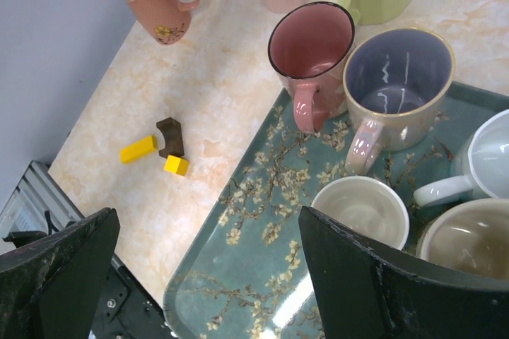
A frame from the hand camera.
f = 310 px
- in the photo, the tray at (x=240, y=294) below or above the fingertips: below
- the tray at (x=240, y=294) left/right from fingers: 0.035 meters to the right
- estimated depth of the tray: 0.406 meters
